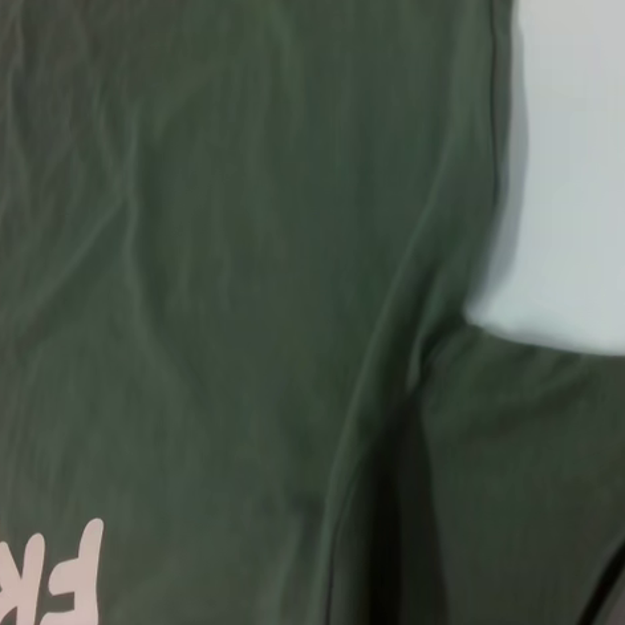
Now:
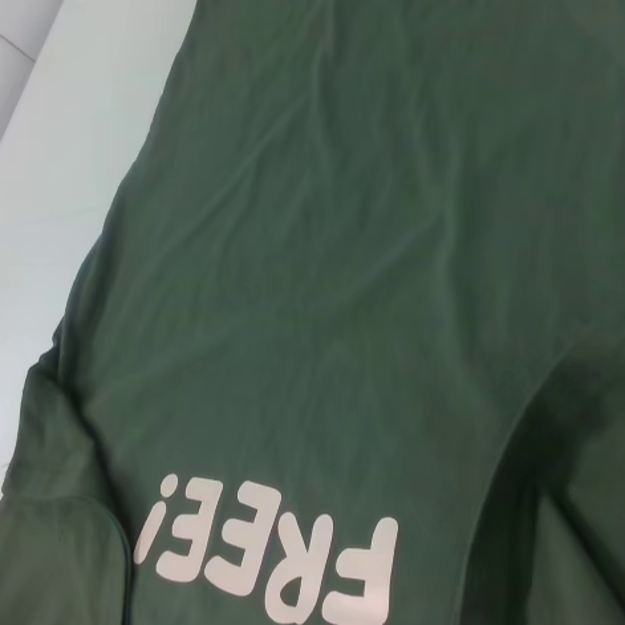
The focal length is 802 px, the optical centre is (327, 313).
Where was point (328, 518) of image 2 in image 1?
[39, 537]
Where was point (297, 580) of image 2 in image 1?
[13, 611]
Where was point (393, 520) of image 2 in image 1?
[98, 521]
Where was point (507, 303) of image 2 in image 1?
[188, 269]
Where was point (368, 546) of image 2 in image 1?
[76, 554]
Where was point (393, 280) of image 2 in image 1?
[88, 273]
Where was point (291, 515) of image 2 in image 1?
[4, 544]
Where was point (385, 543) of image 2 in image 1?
[91, 547]
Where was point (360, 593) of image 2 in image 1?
[71, 607]
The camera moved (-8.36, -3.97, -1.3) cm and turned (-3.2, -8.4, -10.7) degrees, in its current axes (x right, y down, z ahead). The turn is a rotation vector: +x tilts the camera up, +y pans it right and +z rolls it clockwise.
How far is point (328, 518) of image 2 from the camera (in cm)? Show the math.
Match in image 1: (39, 537)
Lens distortion: small
Corrected for the turn = (39, 537) rotated by (3.2, 8.4, 10.7) degrees = (138, 438)
Shift in x = 138 - 328 = -190 px
Pixels from centre = 138 - 327 = -189 px
Depth = (focal length × move right - pixels from centre × move ahead) / shift = (802 × (-8.36) - (-189) × (-1.3)) / (-190) = (-6704.72 - 245.7) / (-190) = -6950.42 / (-190) = 36.6 cm
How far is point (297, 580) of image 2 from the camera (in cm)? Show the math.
Match in image 1: (13, 611)
Lens distortion: small
Corrected for the turn = (13, 611) rotated by (3.2, 8.4, 10.7) degrees = (104, 500)
Shift in x = 104 - 297 = -193 px
Pixels from centre = 104 - 327 = -223 px
Depth = (focal length × move right - pixels from centre × move ahead) / shift = (802 × (-8.36) - (-223) × (-1.3)) / (-193) = (-6704.72 - 289.9) / (-193) = -6994.62 / (-193) = 36.2 cm
